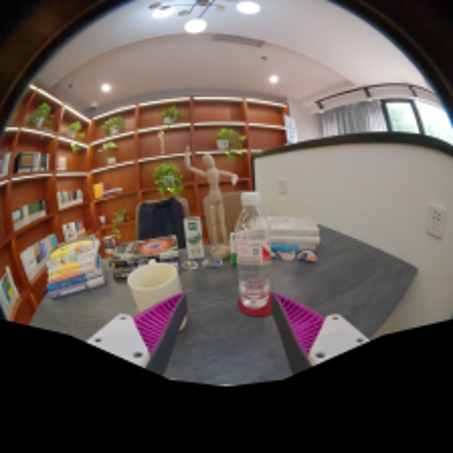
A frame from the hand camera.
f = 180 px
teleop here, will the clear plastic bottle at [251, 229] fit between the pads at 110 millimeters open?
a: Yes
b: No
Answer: a
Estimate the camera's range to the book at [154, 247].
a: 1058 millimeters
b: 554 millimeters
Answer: b
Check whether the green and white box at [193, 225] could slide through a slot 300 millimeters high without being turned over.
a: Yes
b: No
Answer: a
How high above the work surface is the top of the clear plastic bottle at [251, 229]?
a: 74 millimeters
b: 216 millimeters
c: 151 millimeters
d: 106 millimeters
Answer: b
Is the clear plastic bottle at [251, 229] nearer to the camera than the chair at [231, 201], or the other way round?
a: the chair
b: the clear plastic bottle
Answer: b
